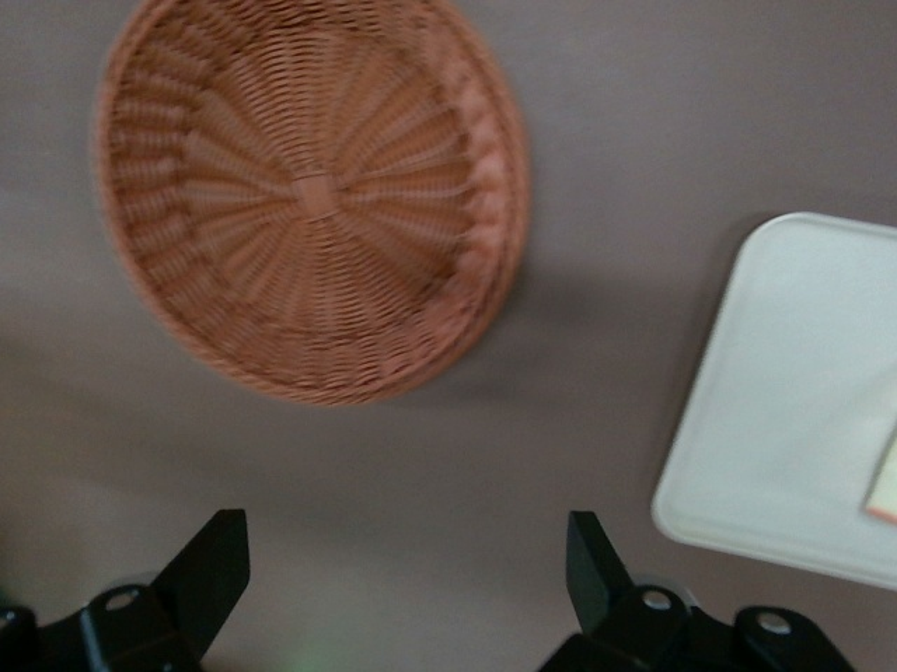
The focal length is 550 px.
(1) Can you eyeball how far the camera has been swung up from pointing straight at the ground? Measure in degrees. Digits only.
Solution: 18
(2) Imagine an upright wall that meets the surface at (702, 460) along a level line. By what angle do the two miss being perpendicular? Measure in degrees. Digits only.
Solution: 0
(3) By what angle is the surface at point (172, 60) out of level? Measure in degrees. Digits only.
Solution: 58
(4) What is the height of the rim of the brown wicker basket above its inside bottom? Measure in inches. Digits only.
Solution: 1.9
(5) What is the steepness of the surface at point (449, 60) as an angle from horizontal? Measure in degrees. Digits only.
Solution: 60
